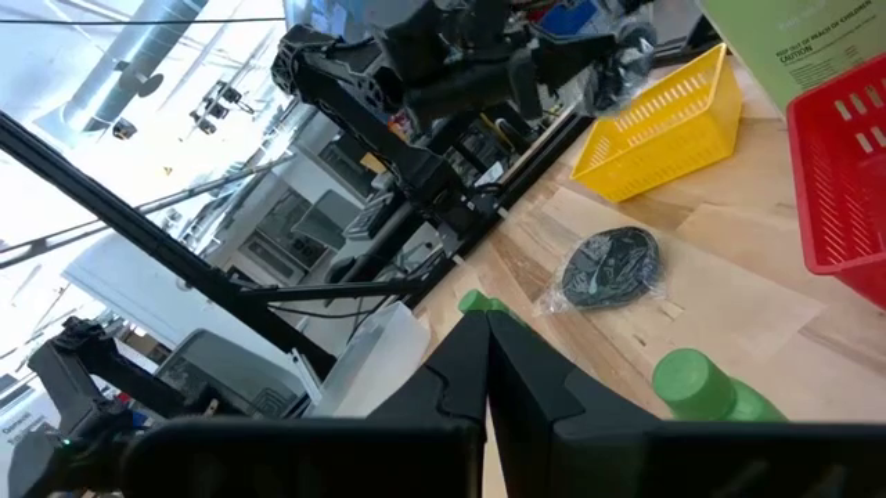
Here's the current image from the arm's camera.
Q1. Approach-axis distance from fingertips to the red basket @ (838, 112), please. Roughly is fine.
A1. Approx. 19 centimeters.

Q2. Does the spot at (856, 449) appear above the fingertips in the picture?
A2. No.

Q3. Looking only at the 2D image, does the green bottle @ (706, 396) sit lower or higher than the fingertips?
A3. Lower.

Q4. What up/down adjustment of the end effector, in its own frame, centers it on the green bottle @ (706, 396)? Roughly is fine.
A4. Down: 4 centimeters.

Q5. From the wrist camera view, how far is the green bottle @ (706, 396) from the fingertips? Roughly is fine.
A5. Approx. 10 centimeters.

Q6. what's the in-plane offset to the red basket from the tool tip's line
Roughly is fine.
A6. Right: 23 centimeters, up: 4 centimeters.

